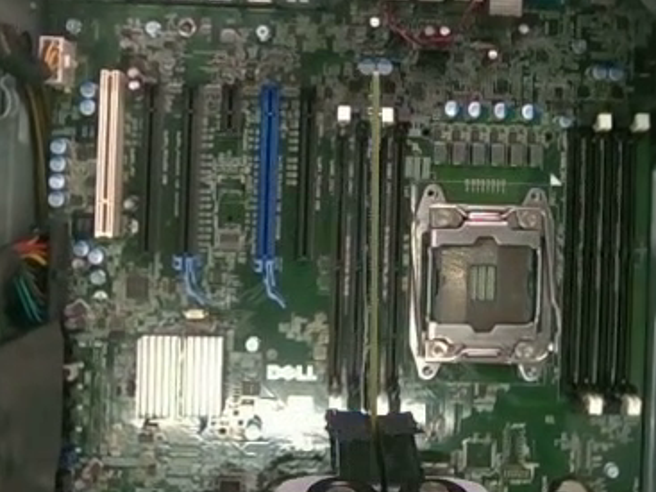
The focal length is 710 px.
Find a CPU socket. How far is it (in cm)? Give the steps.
Pixel: (485, 306)
Opposite edges: (482, 363), (485, 205)
Size in pixels = √((485 − 482)² + (363 − 205)²) = 158 px
True size ≈ 8.3 cm
Distance = focal length × true size / size in pixels = 710 × 8.3 / 158 = 37.3 cm
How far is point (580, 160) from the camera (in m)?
0.376
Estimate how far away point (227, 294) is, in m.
0.371
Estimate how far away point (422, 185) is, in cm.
37.5
